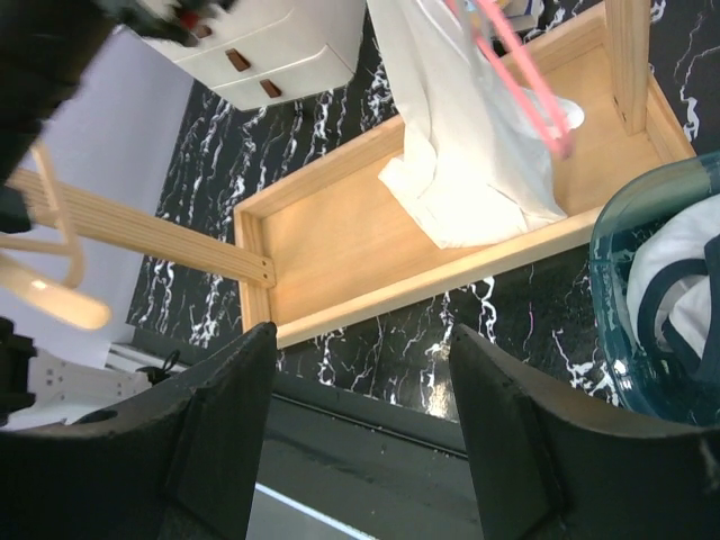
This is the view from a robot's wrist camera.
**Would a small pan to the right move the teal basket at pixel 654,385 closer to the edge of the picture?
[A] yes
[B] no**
[B] no

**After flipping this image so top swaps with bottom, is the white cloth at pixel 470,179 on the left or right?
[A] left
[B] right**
[B] right

